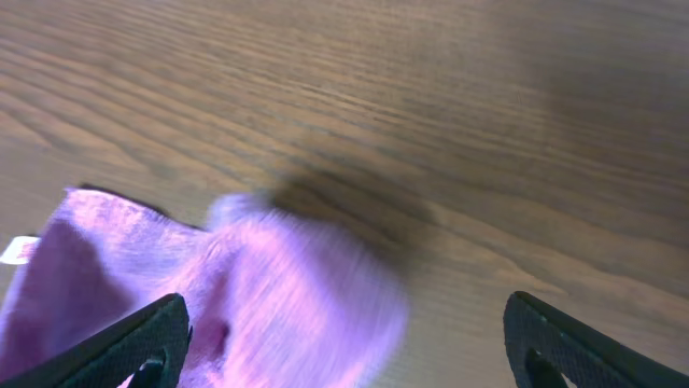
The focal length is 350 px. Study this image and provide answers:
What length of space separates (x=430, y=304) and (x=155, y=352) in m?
0.172

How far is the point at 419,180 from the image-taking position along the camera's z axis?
0.231 meters

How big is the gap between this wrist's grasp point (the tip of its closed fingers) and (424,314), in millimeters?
140

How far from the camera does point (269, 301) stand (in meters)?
0.223

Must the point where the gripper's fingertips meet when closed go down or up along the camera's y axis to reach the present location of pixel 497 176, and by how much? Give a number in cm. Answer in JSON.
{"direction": "up", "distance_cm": 4.5}

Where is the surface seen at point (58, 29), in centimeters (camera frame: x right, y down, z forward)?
(-22.6, -13.0, 27.7)

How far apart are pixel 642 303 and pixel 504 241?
0.281ft

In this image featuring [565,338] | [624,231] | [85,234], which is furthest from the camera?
[85,234]

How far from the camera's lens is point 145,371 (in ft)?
0.273

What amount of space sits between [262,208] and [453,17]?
0.191 m

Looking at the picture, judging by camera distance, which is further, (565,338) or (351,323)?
(351,323)

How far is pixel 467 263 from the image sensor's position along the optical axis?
22.0 cm

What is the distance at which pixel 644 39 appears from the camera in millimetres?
232

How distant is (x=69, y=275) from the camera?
0.240 m

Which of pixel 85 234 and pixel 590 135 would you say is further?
pixel 85 234

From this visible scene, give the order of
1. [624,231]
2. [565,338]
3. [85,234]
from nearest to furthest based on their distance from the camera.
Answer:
[565,338]
[624,231]
[85,234]

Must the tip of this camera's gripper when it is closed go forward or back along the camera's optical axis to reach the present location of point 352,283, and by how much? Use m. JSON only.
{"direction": "forward", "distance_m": 0.128}

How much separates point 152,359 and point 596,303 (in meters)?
0.238

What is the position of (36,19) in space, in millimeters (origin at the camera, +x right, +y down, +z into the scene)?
(-247, -139, 280)

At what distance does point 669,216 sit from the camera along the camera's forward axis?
21.3 centimetres

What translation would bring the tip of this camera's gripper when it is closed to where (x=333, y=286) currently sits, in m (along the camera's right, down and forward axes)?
(-0.005, 0.025, 0.128)

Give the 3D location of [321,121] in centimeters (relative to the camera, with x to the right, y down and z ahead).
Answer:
(-1.4, -5.0, 24.4)

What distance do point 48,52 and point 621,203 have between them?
42.9cm

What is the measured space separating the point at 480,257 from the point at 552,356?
0.156 meters

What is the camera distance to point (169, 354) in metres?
0.087

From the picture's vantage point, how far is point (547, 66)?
0.772 ft

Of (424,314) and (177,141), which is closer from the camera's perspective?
(424,314)
